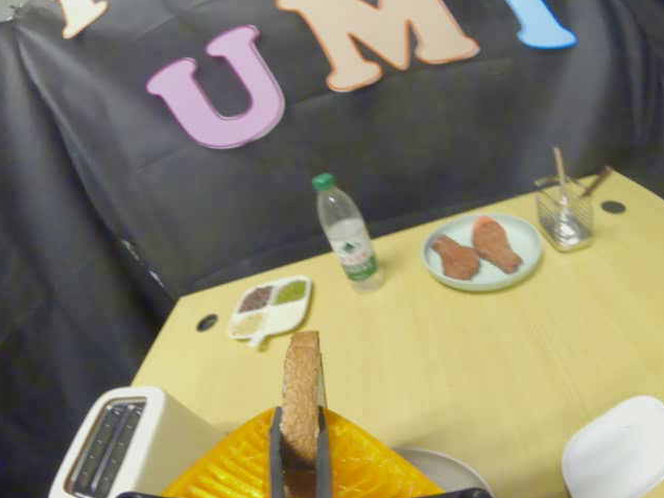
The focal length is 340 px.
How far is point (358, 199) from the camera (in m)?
0.797
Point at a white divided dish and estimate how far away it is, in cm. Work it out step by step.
Location: (275, 316)
Edge pixels: (228, 328), (311, 289)
Span in the image = √((311 - 228)² + (328 - 289)²) = 92 px
Physical span ≈ 17.6 cm
Distance = focal length × physical span / span in the image = 340 × 17.6 / 92 = 65.0 cm
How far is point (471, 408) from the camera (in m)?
0.328
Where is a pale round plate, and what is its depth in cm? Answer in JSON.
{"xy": [525, 238], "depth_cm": 50.8}
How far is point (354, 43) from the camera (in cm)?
54.9
